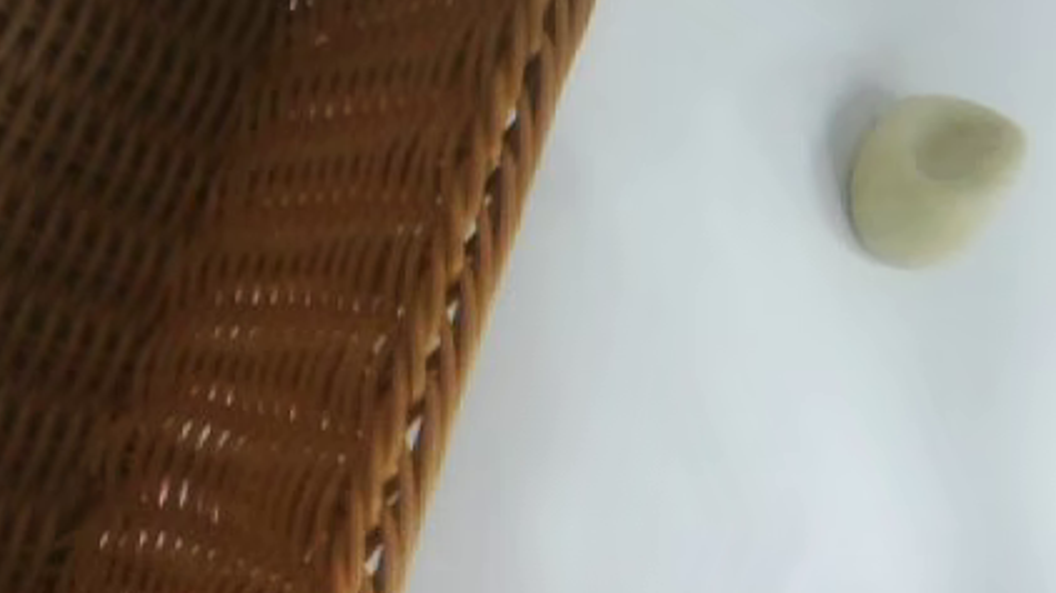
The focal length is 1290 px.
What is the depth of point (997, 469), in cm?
52.6
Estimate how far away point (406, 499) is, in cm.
21.6
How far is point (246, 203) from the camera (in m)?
0.28
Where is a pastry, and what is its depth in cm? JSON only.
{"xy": [929, 176], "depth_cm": 42.5}
